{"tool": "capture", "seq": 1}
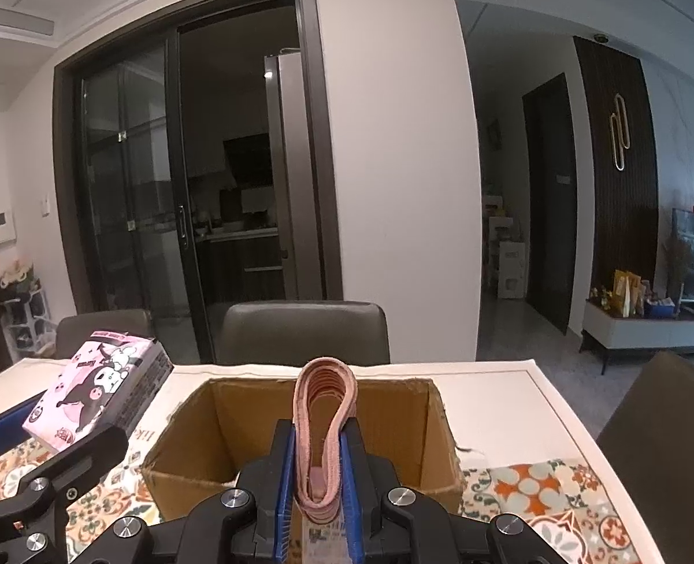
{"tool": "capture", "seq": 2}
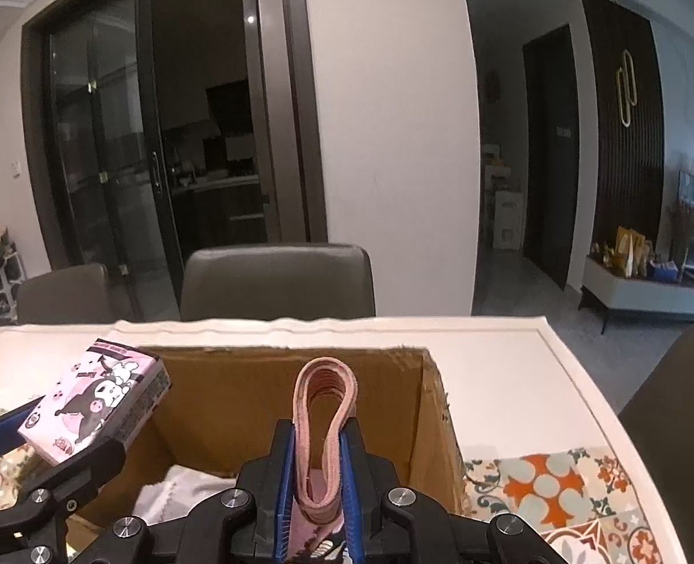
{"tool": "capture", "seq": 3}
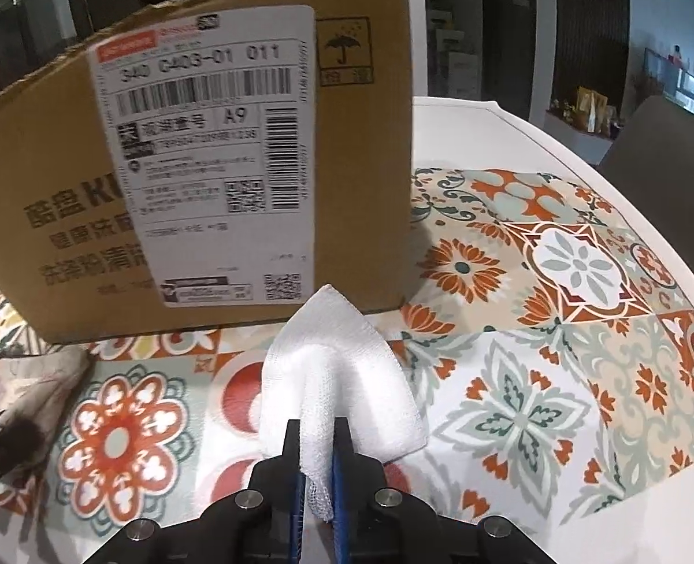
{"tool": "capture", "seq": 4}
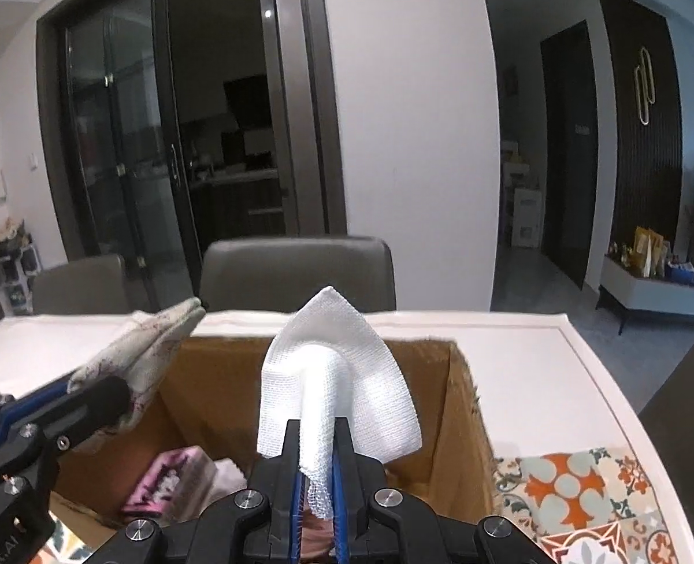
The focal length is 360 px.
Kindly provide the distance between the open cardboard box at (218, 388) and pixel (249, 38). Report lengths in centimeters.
364.6 centimetres
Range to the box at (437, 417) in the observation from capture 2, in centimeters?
17.3 centimetres
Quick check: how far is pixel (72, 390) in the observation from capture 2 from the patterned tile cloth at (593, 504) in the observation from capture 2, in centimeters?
40.6 centimetres
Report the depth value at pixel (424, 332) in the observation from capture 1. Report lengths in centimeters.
150.4 centimetres
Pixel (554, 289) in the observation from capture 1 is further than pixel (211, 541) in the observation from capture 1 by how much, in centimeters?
269.6 centimetres
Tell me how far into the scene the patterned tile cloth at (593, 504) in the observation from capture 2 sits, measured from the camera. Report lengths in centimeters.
22.3 centimetres
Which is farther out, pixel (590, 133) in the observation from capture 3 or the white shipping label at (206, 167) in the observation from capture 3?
pixel (590, 133) in the observation from capture 3
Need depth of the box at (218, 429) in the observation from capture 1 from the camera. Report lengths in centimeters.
34.0 centimetres
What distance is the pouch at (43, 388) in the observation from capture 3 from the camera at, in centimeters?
12.5 centimetres
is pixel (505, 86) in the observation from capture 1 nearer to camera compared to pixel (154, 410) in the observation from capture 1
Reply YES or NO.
NO
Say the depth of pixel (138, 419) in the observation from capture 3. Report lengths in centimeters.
13.5 centimetres
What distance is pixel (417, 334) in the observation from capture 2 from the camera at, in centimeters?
52.6 centimetres
